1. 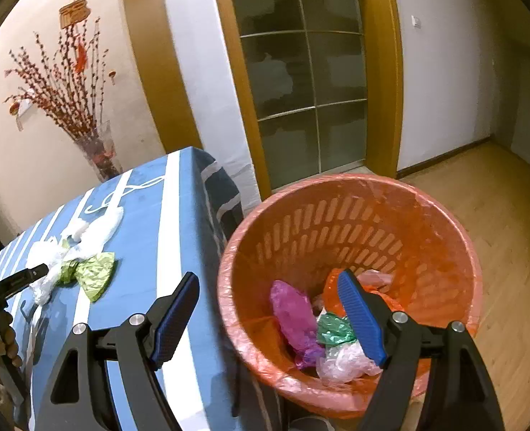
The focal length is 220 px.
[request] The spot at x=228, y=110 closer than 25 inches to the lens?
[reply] No
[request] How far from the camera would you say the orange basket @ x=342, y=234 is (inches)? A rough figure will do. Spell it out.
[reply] Thirteen inches
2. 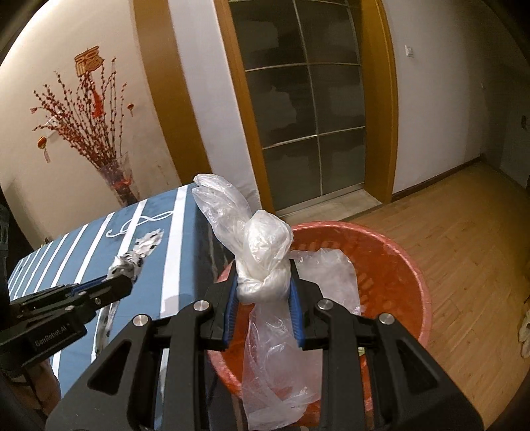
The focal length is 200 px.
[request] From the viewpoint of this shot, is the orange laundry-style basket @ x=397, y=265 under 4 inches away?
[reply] No
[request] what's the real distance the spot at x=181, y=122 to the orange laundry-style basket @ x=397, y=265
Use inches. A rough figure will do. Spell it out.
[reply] Thirty-six inches
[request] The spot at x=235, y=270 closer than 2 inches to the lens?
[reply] No
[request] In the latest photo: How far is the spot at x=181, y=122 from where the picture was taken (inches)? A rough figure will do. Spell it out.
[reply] Thirty-one inches
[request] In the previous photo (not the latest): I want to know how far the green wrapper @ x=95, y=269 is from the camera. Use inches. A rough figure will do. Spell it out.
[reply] Eight inches
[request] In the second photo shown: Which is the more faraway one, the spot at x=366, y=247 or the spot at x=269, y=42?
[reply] The spot at x=269, y=42
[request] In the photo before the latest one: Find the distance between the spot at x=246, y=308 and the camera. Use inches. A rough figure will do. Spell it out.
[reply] Eight inches
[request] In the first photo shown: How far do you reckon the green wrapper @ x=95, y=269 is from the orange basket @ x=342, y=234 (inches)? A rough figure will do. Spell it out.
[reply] Fourteen inches
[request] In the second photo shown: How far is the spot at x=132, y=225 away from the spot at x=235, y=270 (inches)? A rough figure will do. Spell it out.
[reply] Seventeen inches
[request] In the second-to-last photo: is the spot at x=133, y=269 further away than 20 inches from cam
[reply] No
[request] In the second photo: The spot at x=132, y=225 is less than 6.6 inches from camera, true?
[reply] No
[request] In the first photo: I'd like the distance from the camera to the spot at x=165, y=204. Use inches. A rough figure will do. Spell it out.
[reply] Twelve inches
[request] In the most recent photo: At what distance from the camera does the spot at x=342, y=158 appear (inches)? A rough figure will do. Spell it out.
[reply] Fifty-seven inches
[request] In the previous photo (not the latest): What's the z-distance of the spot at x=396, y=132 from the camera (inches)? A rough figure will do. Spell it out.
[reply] Forty-seven inches
